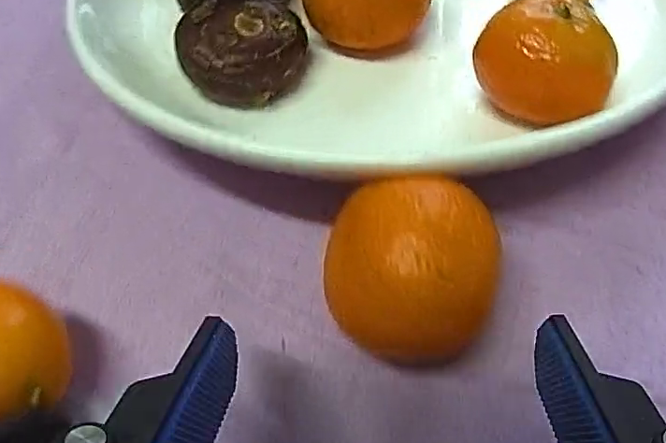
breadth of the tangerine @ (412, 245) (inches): 1.5
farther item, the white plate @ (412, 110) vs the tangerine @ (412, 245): white plate
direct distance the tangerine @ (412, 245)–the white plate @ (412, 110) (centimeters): 7.1
